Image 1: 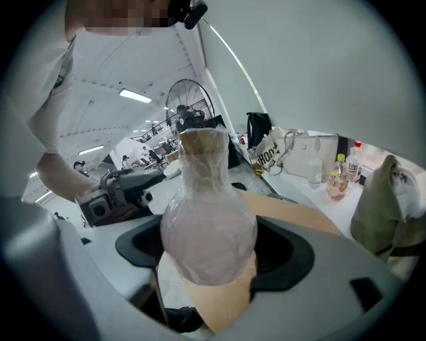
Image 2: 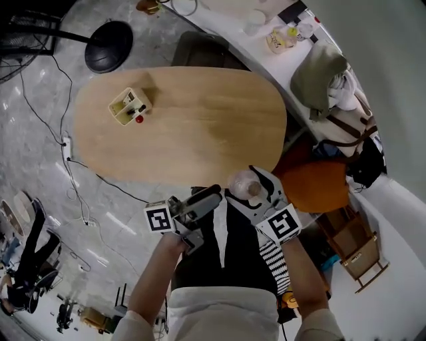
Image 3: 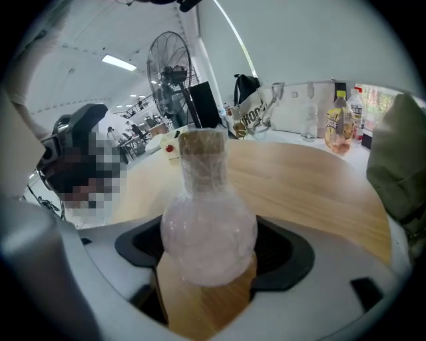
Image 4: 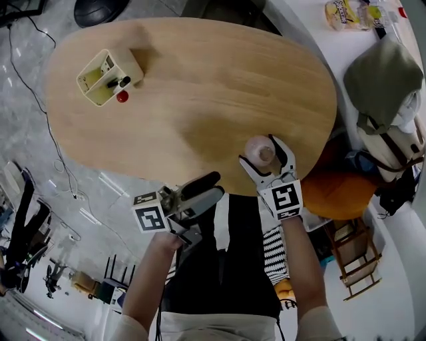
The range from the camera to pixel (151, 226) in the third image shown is 0.07 meters.
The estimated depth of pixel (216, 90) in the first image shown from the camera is 2.49 meters.
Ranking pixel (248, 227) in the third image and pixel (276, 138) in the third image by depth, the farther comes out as pixel (276, 138) in the third image.
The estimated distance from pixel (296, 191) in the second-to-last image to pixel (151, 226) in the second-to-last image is 0.19 meters.
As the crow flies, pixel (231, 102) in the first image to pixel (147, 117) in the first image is 4.09 meters.
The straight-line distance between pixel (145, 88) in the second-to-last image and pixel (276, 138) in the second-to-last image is 5.17 meters.
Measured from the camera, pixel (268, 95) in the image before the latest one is 0.45 meters away.
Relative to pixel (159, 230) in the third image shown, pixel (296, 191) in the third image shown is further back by 0.05 meters.
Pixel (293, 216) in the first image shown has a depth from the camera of 0.29 meters.
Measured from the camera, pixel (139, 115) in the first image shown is 3.50 meters away.
